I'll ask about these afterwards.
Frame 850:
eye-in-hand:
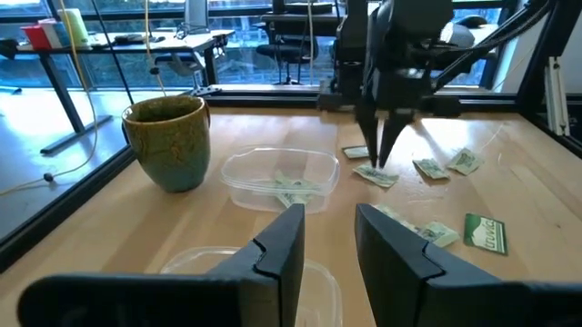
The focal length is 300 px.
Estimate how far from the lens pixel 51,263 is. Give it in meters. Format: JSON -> {"estimate_m": 0.31}
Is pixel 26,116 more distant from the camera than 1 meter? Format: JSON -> {"estimate": true}
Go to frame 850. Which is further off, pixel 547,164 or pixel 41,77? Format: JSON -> {"estimate": "pixel 41,77"}
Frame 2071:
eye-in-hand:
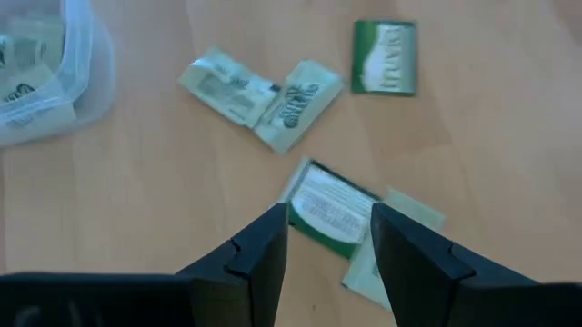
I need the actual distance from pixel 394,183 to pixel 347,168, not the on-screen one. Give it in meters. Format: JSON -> {"estimate_m": 0.03}
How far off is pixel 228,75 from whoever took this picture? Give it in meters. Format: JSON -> {"estimate_m": 0.19}
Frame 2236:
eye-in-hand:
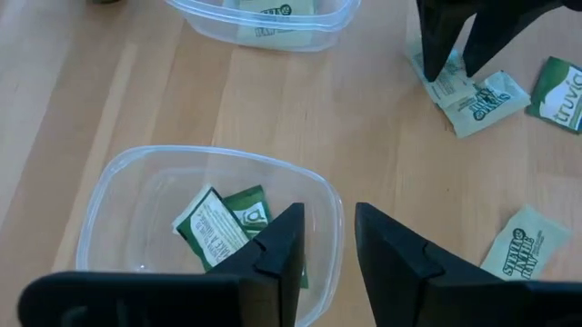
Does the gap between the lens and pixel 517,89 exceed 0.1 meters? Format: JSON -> {"estimate": true}
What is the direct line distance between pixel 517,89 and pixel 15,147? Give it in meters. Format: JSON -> {"estimate_m": 0.39}
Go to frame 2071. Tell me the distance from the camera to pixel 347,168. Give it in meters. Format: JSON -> {"estimate_m": 0.18}
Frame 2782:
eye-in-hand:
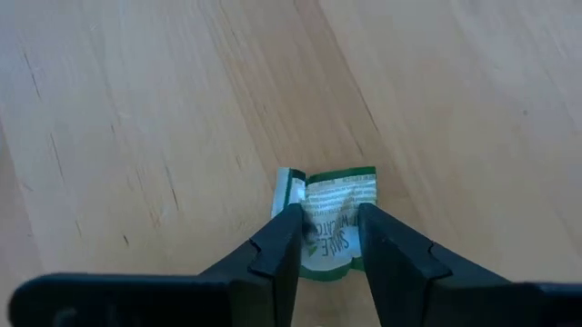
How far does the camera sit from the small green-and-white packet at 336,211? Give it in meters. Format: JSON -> {"estimate_m": 0.09}
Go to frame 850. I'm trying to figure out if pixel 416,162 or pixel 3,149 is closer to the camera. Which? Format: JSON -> {"estimate": "pixel 416,162"}
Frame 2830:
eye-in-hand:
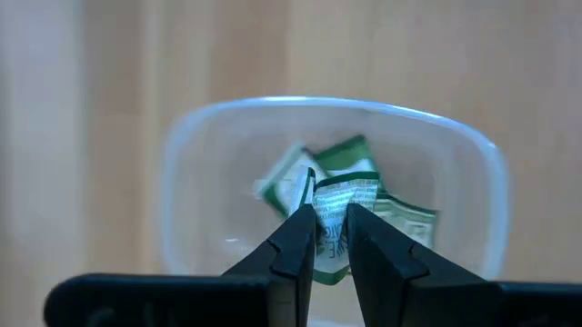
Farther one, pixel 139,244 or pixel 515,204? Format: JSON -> {"estimate": "pixel 139,244"}
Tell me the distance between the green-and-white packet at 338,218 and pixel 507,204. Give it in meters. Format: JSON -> {"estimate_m": 0.10}
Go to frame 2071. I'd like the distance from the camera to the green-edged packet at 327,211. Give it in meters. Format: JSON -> {"estimate_m": 0.17}
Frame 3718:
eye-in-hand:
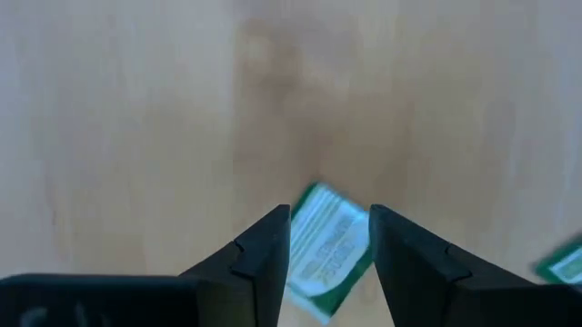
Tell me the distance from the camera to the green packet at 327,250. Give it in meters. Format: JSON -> {"estimate_m": 0.13}
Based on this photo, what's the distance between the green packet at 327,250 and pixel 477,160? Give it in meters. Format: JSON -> {"estimate_m": 0.07}
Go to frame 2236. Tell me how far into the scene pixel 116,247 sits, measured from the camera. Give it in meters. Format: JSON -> {"estimate_m": 0.20}
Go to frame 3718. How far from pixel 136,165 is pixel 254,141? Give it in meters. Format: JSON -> {"estimate_m": 0.06}
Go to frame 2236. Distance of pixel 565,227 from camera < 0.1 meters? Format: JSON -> {"estimate": false}
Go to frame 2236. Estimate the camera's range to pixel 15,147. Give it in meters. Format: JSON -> {"estimate_m": 0.23}
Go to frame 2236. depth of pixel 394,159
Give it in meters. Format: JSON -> {"estimate_m": 0.22}
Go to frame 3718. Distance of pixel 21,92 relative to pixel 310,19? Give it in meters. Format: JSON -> {"estimate_m": 0.13}
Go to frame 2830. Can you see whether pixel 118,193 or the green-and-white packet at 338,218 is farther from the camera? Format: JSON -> {"estimate": "pixel 118,193"}
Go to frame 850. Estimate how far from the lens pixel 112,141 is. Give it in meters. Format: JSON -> {"estimate_m": 2.55}
